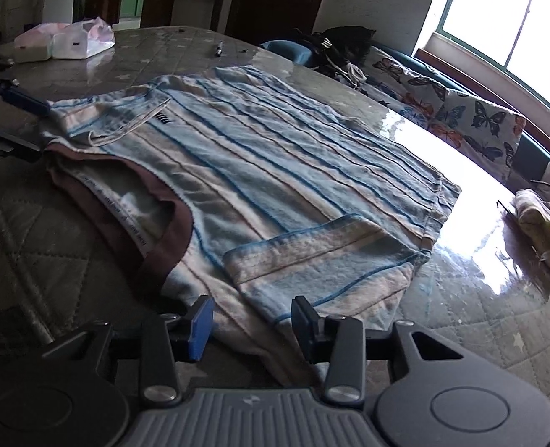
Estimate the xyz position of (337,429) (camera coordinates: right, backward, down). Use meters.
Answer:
(0.012, -0.047, 0.037)

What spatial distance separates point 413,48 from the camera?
1775mm

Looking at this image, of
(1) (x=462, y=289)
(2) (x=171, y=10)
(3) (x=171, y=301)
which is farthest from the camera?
(2) (x=171, y=10)

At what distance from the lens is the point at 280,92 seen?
50.3cm

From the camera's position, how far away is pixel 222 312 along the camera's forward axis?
17.5 centimetres

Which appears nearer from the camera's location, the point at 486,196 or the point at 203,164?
the point at 203,164

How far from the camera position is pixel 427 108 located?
167.8 centimetres

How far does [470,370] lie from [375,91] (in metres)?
1.935

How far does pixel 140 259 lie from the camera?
0.192 m

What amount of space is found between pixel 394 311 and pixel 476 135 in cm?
188.0

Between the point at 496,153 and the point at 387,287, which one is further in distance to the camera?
the point at 496,153

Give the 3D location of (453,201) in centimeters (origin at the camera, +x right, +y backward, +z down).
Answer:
(25.5, -39.3, -3.2)

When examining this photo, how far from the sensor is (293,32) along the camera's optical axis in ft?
5.458

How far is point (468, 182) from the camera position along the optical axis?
480mm

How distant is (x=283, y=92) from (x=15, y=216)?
1.473 feet

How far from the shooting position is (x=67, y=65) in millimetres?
418

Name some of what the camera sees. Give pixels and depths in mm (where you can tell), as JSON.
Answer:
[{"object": "shirt", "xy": [273, 154], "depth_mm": 340}, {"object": "sleeve", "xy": [319, 269], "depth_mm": 230}, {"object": "folded yellowish cloth", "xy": [545, 225]}, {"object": "brown collar", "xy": [167, 246], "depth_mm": 191}, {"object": "pink plastic bag", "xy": [66, 36], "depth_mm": 408}]

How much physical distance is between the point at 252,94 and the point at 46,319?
16.87 inches
